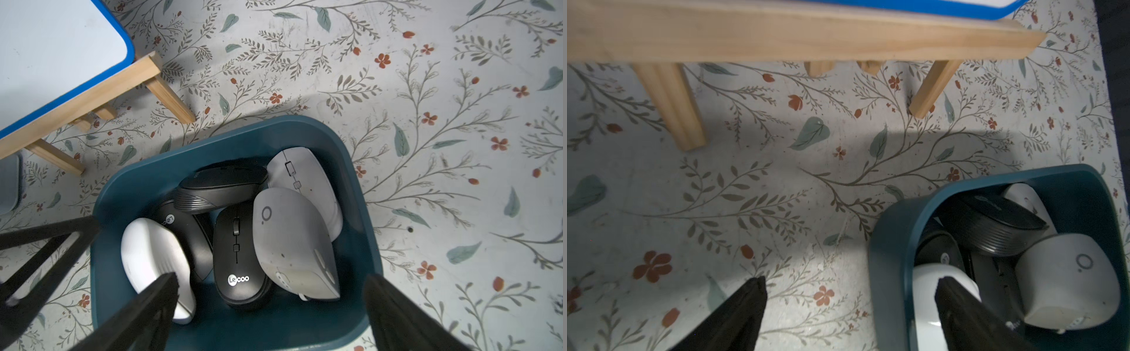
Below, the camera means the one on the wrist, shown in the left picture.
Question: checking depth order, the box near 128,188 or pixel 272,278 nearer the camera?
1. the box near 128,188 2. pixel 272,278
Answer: 2

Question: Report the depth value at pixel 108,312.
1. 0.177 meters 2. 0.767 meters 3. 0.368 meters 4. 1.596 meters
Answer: 1

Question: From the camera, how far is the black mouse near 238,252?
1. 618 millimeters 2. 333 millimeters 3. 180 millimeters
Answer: 3

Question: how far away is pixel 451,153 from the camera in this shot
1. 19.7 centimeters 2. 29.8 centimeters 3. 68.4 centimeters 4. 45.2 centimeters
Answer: 1

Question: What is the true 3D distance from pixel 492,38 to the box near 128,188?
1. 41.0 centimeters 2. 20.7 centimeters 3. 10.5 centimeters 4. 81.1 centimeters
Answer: 1

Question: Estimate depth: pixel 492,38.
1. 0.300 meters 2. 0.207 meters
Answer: 2

